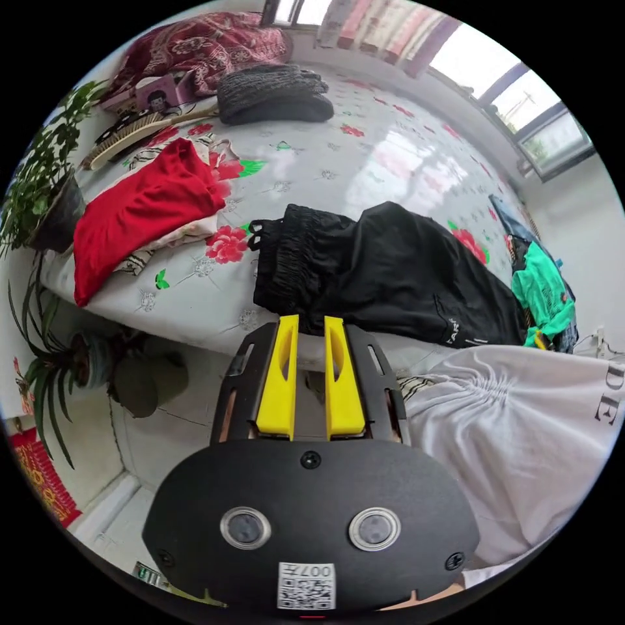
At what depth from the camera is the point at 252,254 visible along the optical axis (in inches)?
9.18

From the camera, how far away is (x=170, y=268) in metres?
0.204

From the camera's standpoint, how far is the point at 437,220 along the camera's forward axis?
12.83 inches

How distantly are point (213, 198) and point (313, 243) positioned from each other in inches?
6.27

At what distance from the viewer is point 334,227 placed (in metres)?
0.224

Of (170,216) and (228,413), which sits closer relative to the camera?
(228,413)

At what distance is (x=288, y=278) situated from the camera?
0.662 feet

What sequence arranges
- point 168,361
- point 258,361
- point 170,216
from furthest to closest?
1. point 168,361
2. point 170,216
3. point 258,361

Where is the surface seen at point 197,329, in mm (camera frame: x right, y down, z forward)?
(-151, 17, 208)

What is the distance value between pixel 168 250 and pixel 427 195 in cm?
54.2

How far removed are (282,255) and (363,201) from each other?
0.675 feet

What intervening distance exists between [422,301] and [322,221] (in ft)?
0.619

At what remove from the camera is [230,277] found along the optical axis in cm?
22.1

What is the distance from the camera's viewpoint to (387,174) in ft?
1.038

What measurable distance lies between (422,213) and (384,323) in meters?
0.286

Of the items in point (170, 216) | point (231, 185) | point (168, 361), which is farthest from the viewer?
point (168, 361)

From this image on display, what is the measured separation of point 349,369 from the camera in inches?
3.27

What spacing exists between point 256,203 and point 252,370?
26.8cm

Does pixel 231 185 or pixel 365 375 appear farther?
pixel 231 185

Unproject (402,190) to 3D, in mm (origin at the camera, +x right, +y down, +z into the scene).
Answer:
(194, -277, 317)

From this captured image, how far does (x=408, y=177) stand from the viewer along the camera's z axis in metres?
0.332

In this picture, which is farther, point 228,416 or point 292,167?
point 292,167

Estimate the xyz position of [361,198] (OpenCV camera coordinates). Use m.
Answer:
(0.086, -0.215, 0.287)
